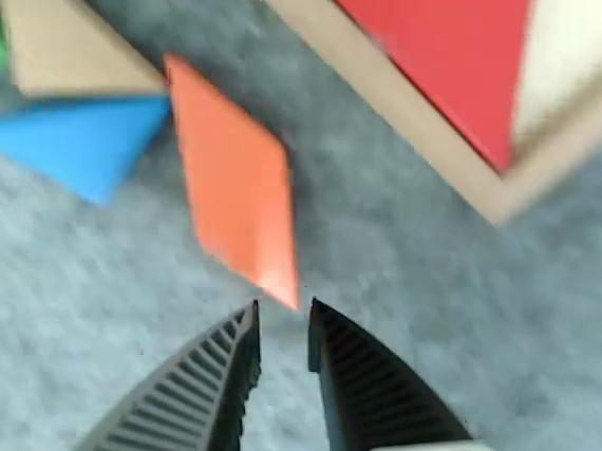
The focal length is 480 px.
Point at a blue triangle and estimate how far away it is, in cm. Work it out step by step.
Pixel: (83, 143)
Edge pixels: (71, 102), (76, 193)
Apparent span = √((76 − 71)² + (193 − 102)²) = 91 px
Physical span ≈ 2.1 cm
Depth = focal length × physical span / apparent span = 480 × 2.1 / 91 = 11.1 cm
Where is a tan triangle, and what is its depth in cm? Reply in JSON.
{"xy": [67, 52], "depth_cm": 10.4}
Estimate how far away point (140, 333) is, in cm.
15.5
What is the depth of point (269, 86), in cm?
11.9
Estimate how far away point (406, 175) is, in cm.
12.8
